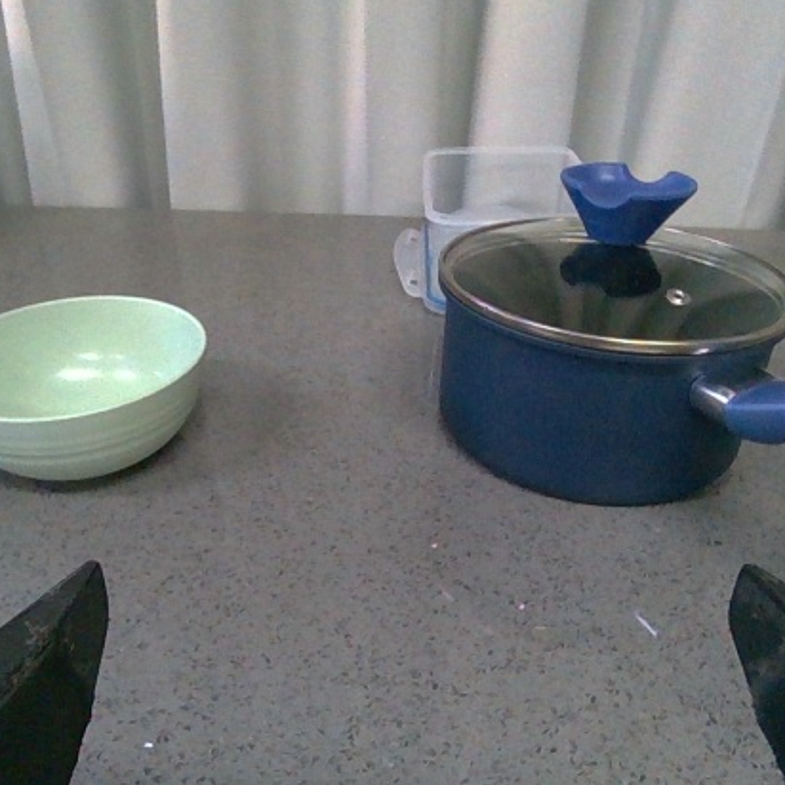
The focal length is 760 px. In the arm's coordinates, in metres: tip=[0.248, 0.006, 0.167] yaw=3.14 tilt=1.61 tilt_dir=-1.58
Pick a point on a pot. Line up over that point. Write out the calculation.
Pot: at (570, 425)
Going straight down, the gripper lands: below the image
Error right in the image: about 0.094 m
Error up in the image: about 0.226 m
Image right, in the arm's axes = (cos(yaw), sin(yaw)) = (cos(3.14), sin(3.14)) = (-1.000, 0.002)
Image up, in the arm's axes = (-sin(yaw), cos(yaw)) = (-0.002, -1.000)
Move = error right * image right + error up * image up = 0.094 * (-1.000, 0.002) + 0.226 * (-0.002, -1.000) = (-0.094, -0.226) m
Target = tip + move = (0.248, 0.006) + (-0.094, -0.226) = (0.154, -0.220) m
Distance to move = sqrt((-0.094)^2 + (-0.226)^2) = 0.245 m
Lined up to begin with (within 0.02 m)? 0.245 >= 0.02, so no
